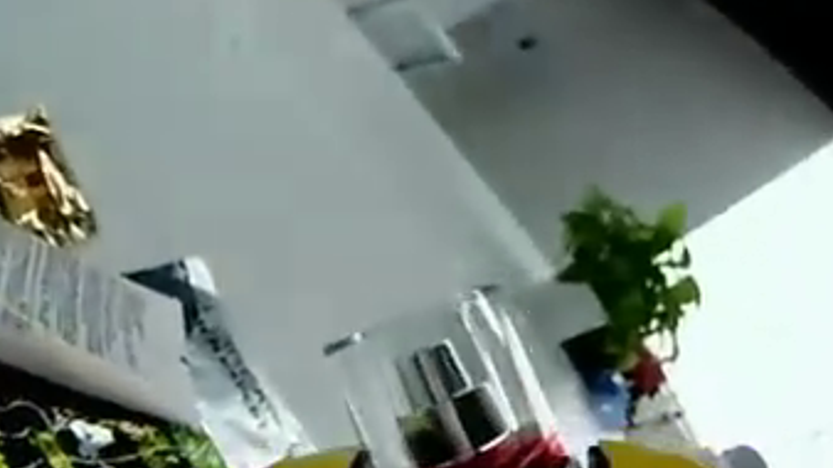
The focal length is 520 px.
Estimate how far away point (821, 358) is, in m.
1.859
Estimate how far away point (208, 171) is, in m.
0.293
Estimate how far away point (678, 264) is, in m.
1.052
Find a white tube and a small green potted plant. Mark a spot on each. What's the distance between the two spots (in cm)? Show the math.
White tube: pixel (20, 314), depth ≈ 11.3 cm
Small green potted plant: pixel (634, 262), depth ≈ 101.2 cm
Difference across the image ≈ 47.6 cm
Depth difference = 101.2 - 11.3 = 89.9 cm
Total distance = √(difference across the image² + depth difference²) = √(47.6² + 89.9²) = 101.7 cm
